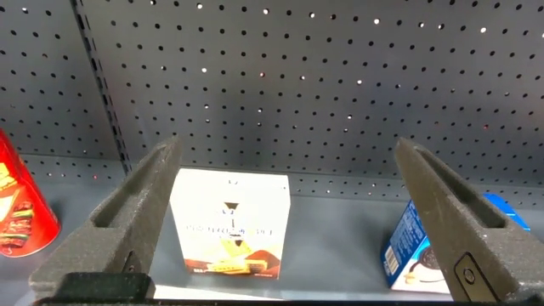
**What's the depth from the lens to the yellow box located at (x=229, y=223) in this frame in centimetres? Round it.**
Close to 29 cm.

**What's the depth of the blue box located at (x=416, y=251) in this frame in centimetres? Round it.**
Close to 32 cm.

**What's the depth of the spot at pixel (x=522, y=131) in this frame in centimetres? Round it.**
Close to 40 cm.

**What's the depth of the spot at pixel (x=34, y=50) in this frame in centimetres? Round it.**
Close to 33 cm.

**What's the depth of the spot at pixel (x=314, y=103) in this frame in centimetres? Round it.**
Close to 38 cm.

